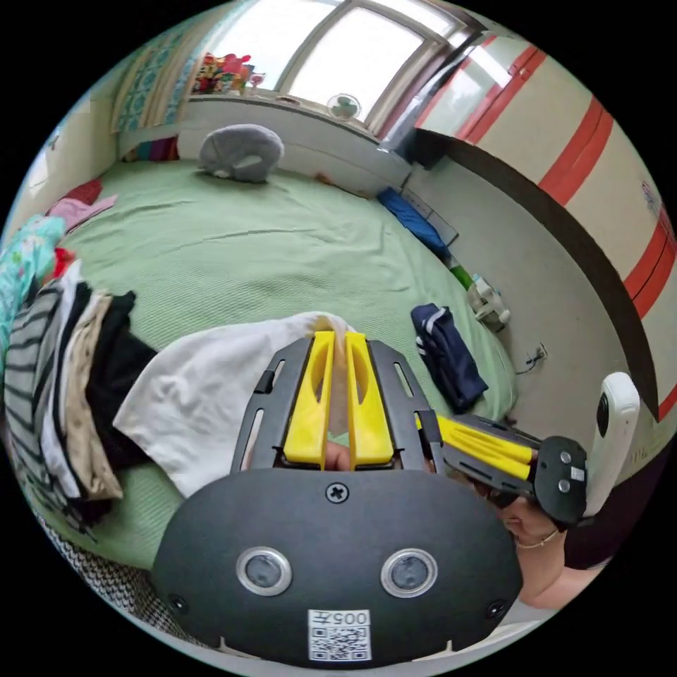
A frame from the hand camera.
In this photo, of pixel column 275, row 309 and pixel column 223, row 190, the more distant one is pixel column 223, row 190.
Seen from the camera, pixel column 278, row 183 lies at a depth of 34.1 inches.
The camera sees pixel column 393, row 245 at a depth of 35.4 inches.
Comparing pixel column 499, row 261 with pixel column 231, row 228, the nearer to the camera is pixel column 231, row 228.
Between pixel column 231, row 228 and pixel column 278, row 183, the distance is 26.0 inches.
